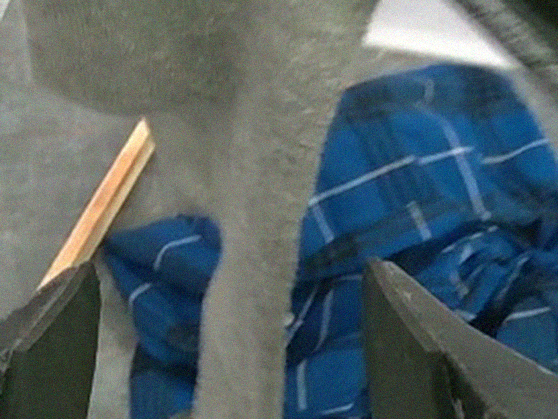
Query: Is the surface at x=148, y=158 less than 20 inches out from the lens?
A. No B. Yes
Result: A
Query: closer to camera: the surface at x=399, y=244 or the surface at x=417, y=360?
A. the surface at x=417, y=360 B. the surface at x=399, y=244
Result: A
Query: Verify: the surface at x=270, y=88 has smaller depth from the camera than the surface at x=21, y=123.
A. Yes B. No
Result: A
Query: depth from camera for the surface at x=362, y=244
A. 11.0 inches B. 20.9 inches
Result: B
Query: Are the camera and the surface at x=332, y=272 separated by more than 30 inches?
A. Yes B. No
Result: B
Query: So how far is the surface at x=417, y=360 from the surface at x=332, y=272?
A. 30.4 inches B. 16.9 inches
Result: B
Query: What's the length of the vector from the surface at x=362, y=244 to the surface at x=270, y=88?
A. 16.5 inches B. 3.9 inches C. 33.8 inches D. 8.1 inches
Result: A
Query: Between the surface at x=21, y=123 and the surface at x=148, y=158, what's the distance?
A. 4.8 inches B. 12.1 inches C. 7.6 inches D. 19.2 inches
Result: A
